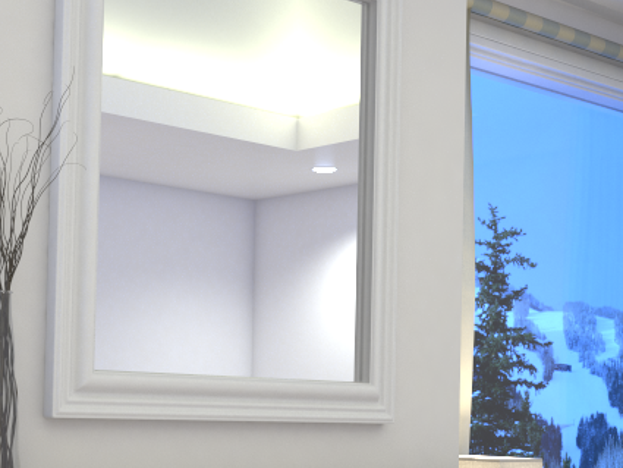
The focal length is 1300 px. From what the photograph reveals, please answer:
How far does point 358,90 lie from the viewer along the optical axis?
270 centimetres

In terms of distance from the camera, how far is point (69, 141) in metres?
2.16

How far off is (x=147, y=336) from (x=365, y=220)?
0.61m

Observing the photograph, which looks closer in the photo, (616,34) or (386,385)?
(386,385)

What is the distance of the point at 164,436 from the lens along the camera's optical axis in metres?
2.28

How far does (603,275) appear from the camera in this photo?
414cm

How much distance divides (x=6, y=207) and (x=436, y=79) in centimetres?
114

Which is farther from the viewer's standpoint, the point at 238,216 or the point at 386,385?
the point at 386,385

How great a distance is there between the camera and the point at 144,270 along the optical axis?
2267 millimetres

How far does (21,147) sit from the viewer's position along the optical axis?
83.6 inches

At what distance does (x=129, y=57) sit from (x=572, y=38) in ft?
6.13

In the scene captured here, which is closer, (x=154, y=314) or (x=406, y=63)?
(x=154, y=314)

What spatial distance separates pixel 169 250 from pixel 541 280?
1.85m

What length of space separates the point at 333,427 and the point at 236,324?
33cm

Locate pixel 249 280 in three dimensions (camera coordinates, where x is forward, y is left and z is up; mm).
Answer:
(2443, 116, -88)

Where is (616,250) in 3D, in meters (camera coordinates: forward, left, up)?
(4.20, -0.95, -0.06)

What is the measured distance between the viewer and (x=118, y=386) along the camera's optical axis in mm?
2173

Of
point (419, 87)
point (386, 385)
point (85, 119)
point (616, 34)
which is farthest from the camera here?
point (616, 34)

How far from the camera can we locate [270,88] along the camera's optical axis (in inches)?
99.3

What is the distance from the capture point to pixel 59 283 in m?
2.11

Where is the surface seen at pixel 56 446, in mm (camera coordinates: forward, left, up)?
(2115, 424, -353)

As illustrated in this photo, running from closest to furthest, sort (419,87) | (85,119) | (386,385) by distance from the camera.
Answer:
1. (85,119)
2. (386,385)
3. (419,87)

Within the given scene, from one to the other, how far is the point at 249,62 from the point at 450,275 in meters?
0.70
